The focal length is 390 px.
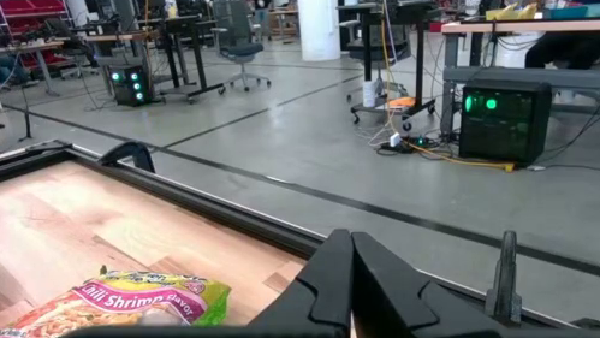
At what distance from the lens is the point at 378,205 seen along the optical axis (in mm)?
2272

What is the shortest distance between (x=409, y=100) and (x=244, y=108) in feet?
6.396

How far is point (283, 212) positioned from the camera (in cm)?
231.0

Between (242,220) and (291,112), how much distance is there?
152.11 inches

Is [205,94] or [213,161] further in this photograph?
[205,94]

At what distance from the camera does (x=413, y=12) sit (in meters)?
3.014

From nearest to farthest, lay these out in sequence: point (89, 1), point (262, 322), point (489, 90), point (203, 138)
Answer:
point (262, 322)
point (489, 90)
point (203, 138)
point (89, 1)

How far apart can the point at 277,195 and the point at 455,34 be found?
1.727 metres

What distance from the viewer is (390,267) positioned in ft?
0.256

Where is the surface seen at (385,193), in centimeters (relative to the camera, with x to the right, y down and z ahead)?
(53.2, 15.0, 240.7)

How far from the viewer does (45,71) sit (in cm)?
536.3

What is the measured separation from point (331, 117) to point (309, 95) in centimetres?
101.4

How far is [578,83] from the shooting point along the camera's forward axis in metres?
2.456

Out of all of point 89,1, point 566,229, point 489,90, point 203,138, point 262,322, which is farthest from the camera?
point 89,1

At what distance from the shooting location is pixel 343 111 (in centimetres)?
412.2

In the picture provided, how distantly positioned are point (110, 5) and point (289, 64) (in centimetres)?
268.0

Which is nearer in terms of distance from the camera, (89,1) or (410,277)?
(410,277)

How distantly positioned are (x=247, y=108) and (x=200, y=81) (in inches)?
49.08

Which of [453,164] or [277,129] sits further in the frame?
[277,129]

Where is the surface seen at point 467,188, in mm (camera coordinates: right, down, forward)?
(1026, 119, 2353)

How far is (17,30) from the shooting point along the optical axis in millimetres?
5043

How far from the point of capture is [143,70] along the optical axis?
509.2cm

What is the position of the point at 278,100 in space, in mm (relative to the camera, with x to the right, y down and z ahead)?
(-256, -828, 4802)
